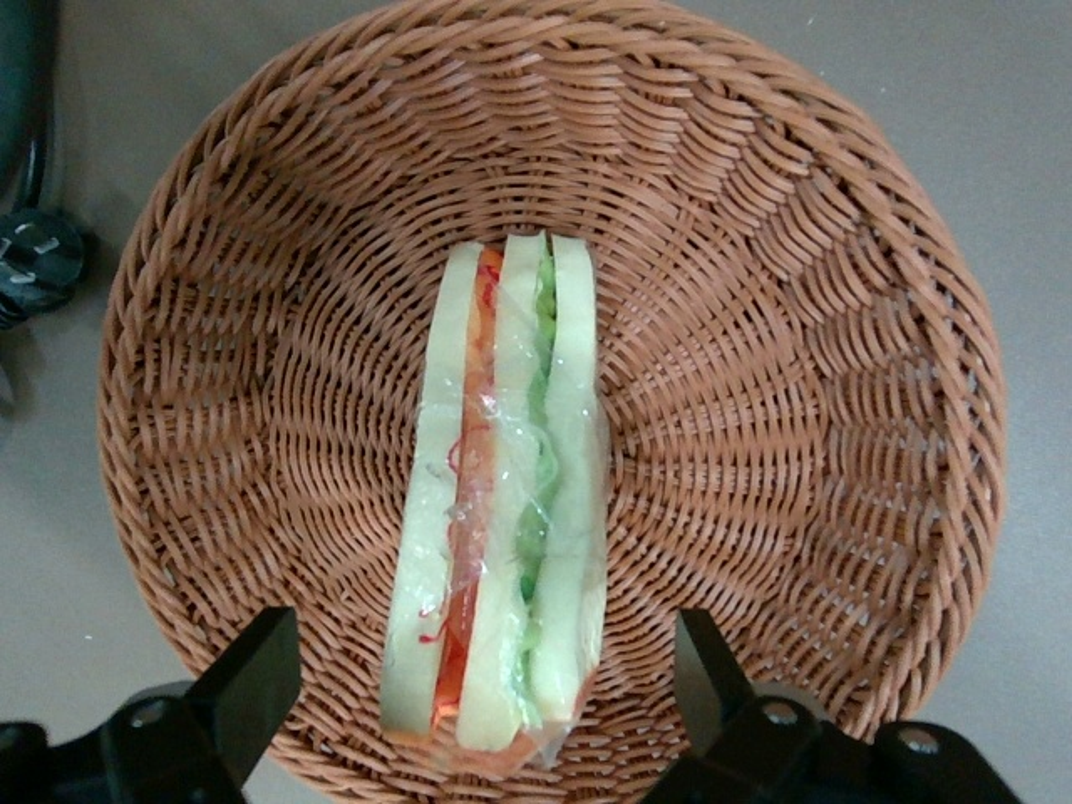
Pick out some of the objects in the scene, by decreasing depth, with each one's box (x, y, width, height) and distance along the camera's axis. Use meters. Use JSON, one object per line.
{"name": "brown wicker basket", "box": [99, 0, 904, 801], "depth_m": 0.227}
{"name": "wrapped sandwich", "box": [380, 234, 226, 542], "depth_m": 0.144}

